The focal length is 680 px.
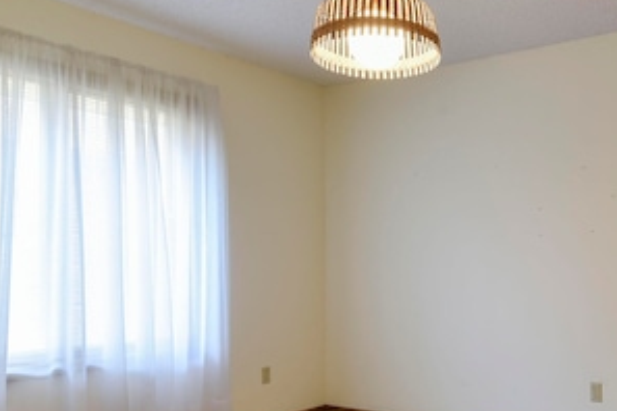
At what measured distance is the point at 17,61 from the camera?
12.3 feet

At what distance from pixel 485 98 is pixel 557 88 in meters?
0.52

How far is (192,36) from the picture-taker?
177 inches

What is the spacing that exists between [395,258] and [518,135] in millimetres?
1257

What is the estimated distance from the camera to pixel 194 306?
4.32m

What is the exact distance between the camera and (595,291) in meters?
3.81

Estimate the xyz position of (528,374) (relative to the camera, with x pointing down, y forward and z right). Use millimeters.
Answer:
(1078, 4078, 1397)

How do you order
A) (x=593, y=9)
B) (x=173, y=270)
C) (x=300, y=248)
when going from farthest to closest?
(x=300, y=248), (x=173, y=270), (x=593, y=9)

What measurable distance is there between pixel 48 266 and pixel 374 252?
85.8 inches

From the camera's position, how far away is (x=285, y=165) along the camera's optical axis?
16.8ft

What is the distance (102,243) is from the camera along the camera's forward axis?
13.0 ft

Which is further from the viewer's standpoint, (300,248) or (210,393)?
(300,248)

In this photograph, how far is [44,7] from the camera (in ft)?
13.0

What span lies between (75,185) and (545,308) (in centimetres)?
274

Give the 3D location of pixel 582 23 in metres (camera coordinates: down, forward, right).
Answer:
(-1.04, 3.78, 1.56)

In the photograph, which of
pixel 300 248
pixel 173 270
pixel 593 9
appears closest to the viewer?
pixel 593 9

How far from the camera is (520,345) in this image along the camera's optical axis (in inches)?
163

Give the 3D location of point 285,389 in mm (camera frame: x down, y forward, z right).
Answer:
(1346, 4961, -155)

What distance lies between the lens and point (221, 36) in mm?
4448

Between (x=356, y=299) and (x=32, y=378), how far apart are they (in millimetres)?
2233

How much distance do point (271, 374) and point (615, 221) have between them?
2599 millimetres

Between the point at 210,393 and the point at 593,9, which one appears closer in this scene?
the point at 593,9

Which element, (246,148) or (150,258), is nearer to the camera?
(150,258)
